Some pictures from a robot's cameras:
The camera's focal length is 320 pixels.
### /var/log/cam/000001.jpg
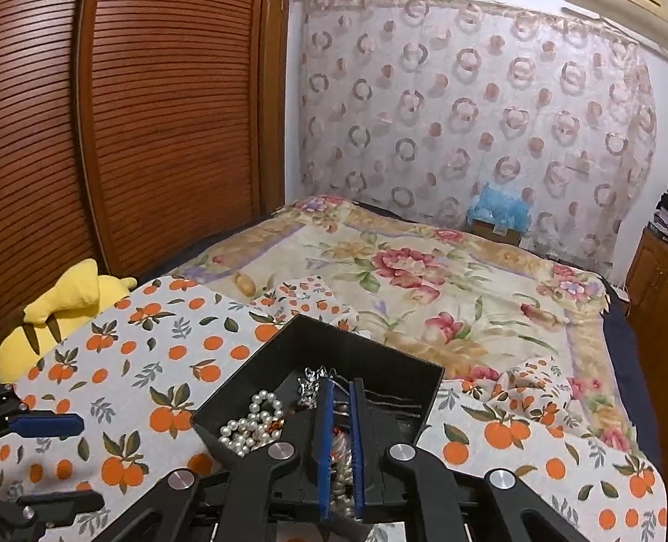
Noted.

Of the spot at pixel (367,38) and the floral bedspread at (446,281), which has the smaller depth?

The floral bedspread at (446,281).

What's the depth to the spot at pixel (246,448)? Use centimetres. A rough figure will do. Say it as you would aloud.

Nineteen centimetres.

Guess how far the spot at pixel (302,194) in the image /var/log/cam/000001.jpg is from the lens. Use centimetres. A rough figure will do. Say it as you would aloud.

Two hundred thirty-eight centimetres.

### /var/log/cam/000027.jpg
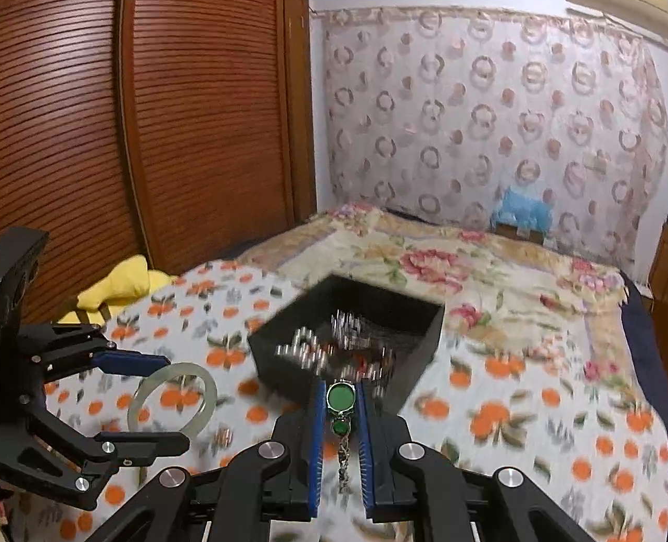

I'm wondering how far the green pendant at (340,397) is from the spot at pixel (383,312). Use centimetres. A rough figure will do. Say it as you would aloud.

Twenty-one centimetres.

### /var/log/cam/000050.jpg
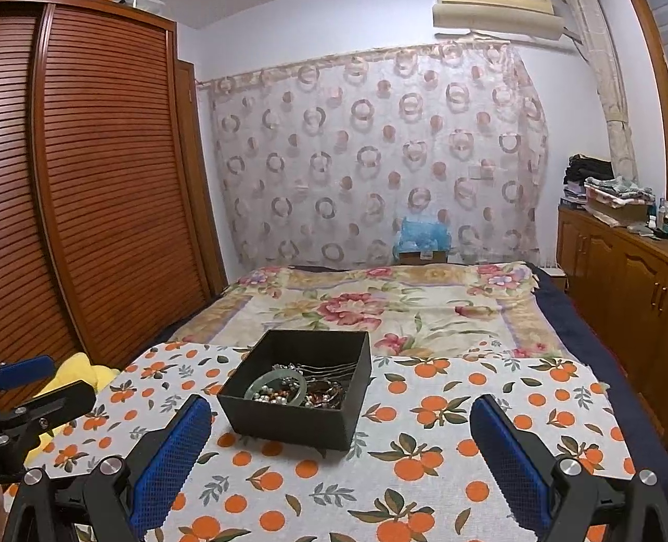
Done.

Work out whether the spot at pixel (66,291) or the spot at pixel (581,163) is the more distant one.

The spot at pixel (581,163).

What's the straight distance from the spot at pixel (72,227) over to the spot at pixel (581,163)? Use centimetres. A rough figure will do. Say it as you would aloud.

Two hundred fifty-two centimetres.

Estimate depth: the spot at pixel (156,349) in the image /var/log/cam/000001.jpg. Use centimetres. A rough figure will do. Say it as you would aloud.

Thirty centimetres.

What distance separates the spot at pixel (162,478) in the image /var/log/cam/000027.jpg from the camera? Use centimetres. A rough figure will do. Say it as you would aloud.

Six centimetres.

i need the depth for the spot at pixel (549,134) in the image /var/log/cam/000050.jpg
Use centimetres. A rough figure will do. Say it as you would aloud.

One hundred sixty-six centimetres.

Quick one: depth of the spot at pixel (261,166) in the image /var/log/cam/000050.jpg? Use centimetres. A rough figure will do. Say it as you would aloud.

Two hundred twenty centimetres.

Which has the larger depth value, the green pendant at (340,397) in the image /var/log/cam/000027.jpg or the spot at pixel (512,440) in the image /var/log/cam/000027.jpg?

The spot at pixel (512,440) in the image /var/log/cam/000027.jpg.

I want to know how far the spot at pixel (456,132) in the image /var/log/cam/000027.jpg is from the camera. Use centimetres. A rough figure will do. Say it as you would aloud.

One hundred seventy-nine centimetres.

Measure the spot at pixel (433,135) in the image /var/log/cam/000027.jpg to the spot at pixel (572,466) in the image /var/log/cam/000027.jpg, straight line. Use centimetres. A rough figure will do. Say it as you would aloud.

Two hundred five centimetres.

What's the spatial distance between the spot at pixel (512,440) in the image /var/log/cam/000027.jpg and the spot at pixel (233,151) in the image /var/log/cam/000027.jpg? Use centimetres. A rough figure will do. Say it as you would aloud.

One hundred twenty centimetres.

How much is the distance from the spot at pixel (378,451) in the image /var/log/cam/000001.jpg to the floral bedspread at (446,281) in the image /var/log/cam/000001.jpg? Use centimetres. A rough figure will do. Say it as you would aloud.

Ninety-seven centimetres.

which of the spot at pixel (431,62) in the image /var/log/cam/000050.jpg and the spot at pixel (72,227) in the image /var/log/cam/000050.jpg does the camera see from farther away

The spot at pixel (431,62) in the image /var/log/cam/000050.jpg.

